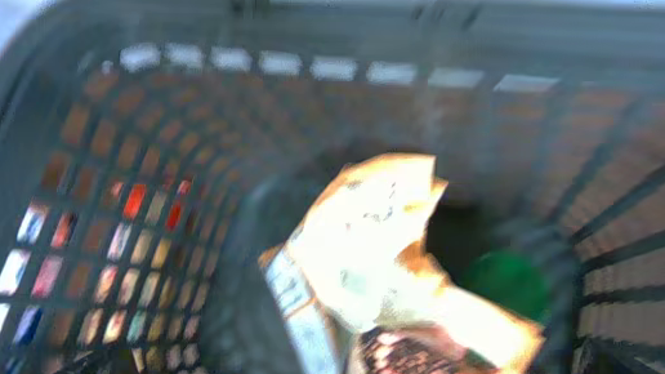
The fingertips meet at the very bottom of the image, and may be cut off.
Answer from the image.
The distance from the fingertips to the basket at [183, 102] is 0.29 m.
